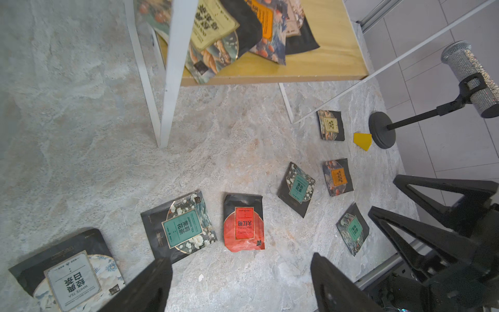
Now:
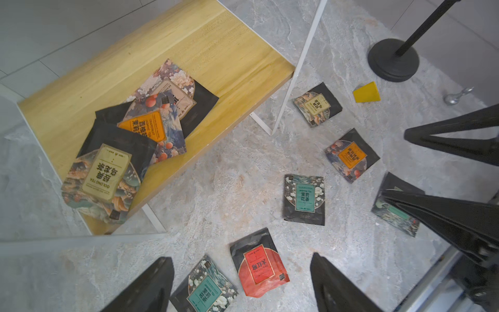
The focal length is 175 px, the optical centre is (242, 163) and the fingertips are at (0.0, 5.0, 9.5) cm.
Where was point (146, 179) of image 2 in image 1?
[239, 60]
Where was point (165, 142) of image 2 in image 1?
[269, 43]
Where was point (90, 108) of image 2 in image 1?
out of view
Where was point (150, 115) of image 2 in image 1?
[264, 7]
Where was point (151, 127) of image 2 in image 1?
[262, 18]
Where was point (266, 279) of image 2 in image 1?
[245, 239]
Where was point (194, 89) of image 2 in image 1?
[303, 23]
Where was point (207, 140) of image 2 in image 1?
[299, 71]
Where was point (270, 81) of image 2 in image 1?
[351, 68]
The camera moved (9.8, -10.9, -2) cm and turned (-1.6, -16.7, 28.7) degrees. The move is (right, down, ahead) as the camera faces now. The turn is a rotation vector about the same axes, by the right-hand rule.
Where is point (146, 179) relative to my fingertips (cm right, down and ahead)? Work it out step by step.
Same point in image 1: (239, 60)
Lens distortion: small
With the camera's turn undone = (239, 60) rotated by (1.6, 16.7, -28.7) degrees = (237, 56)
Disparity in y = 56 - 179 = -123 px
Pixels from centre = 56 - 163 = -107 px
Depth = (focal length * move down - pixels from centre * move ahead) / disparity = (175 * (-10.9) - (-107) * (-2)) / (-123) = (-1907.5 - 214) / (-123) = -2121.5 / (-123) = 17.2 cm
Right of the camera ~ -9.4 cm
Down from the camera ~ 1.4 cm
From the fingertips = (right, down, depth) - fingertips = (-9.4, 1.4, 17.2) - (0.0, 5.0, 9.5) = (-9.4, -3.6, 7.7) cm
Would closing now pinch that exact spot? no
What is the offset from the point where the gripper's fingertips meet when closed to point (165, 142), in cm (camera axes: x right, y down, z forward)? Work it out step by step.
Same point in image 1: (269, 43)
Lens distortion: small
With the camera's turn undone = (269, 43) rotated by (1.6, 16.7, -28.7) degrees = (255, 20)
Disparity in y = 20 - 142 = -122 px
Pixels from centre = 20 - 163 = -143 px
Depth = (focal length * move down - pixels from centre * move ahead) / disparity = (175 * (-10.9) - (-143) * (-2)) / (-122) = (-1907.5 - 286) / (-122) = -2193.5 / (-122) = 18.0 cm
Right of the camera ~ -7.9 cm
Down from the camera ~ -2.0 cm
From the fingertips = (right, down, depth) - fingertips = (-7.9, -2.0, 18.0) - (0.0, 5.0, 9.5) = (-7.9, -7.0, 8.5) cm
Would closing now pinch that exact spot? no
